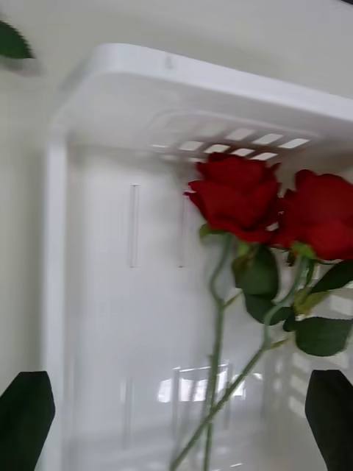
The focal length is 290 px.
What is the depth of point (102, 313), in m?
0.265
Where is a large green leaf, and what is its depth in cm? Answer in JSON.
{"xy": [312, 335], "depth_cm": 24.4}
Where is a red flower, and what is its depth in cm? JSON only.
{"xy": [243, 199], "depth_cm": 24.4}
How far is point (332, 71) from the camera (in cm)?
32.4
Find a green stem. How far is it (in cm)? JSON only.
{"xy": [195, 438], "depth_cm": 28.5}
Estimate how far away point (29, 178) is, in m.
0.240
